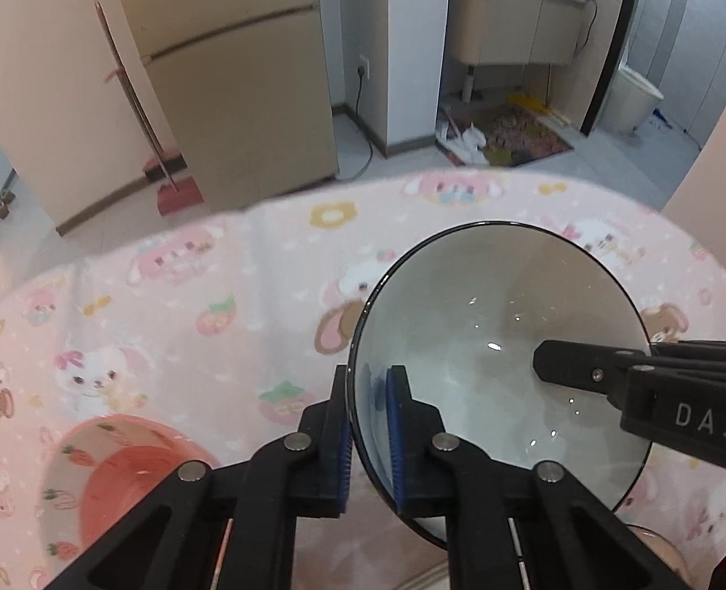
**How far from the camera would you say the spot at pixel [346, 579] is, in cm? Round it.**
Around 12 cm

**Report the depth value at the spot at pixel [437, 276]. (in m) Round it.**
Around 0.12 m

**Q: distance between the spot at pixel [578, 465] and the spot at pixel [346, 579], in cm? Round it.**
Around 12 cm

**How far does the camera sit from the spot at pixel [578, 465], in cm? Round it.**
Around 10 cm

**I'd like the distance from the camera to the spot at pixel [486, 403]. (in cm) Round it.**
Around 14 cm

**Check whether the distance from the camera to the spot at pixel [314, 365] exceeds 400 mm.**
No

